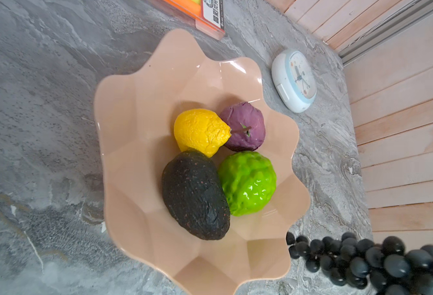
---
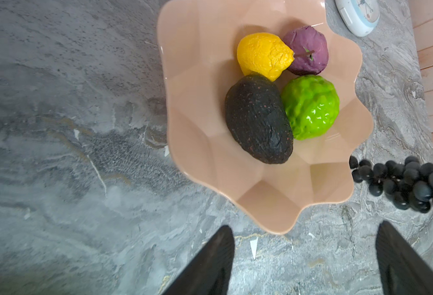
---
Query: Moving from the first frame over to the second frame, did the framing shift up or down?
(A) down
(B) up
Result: (A)
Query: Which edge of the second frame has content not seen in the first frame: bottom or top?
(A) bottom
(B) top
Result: (A)
